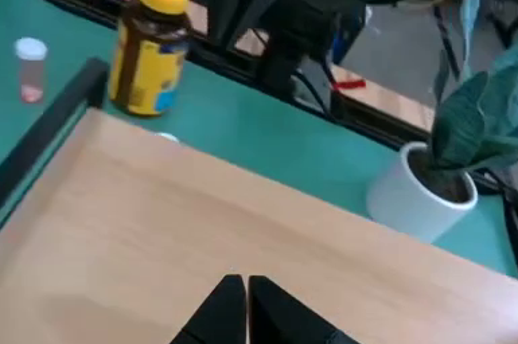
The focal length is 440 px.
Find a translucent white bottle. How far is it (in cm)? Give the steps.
Pixel: (31, 50)
Endpoints: (30, 38), (30, 102)
Size in pixels = 102 − 38 = 64 px
Real size ≈ 6.3 cm
Distance = focal length × real size ÷ size in pixels = 440 × 6.3 ÷ 64 = 43.3 cm
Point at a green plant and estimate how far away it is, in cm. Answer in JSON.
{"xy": [482, 133], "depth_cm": 40.8}
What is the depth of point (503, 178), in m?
0.62
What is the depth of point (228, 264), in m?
0.22
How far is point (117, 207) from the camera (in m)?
0.22
